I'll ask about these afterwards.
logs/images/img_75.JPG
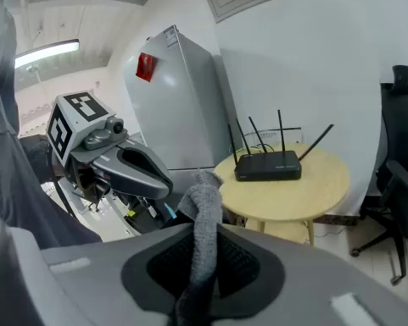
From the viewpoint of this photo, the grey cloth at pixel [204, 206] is 99 millimeters away.
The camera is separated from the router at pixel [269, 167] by 450 millimeters.
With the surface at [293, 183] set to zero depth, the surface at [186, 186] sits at 567 millimeters.
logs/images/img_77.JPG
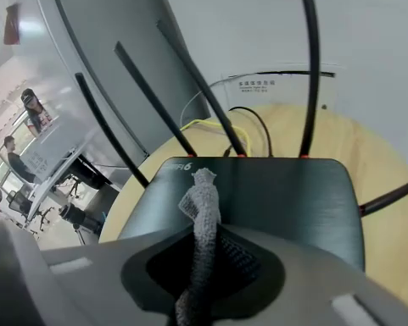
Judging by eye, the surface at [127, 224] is 144 millimeters from the camera.
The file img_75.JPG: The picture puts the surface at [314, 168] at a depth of 410 millimeters.
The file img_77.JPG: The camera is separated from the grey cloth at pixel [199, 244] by 88 millimeters.
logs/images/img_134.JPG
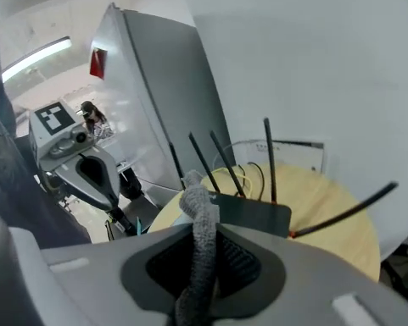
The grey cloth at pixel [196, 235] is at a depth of 87 millimeters.
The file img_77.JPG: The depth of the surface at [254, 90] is 329 millimeters.
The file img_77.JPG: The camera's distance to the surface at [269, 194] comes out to 114 millimeters.
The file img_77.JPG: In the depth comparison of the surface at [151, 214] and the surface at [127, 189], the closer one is the surface at [151, 214].
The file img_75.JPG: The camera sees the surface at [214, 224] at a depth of 95 millimeters.
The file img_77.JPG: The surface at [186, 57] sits 107 millimeters from the camera.
